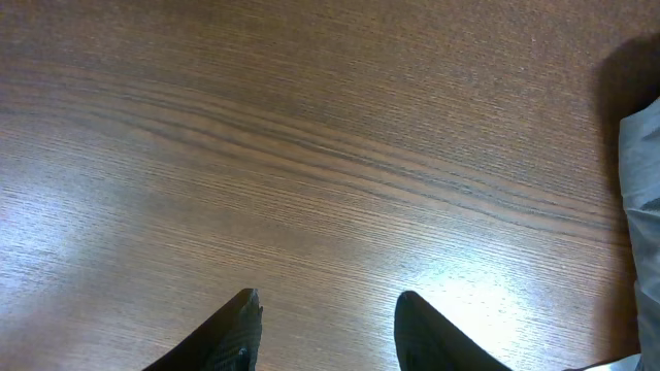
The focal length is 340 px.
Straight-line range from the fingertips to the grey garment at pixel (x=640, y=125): 22.4 cm.
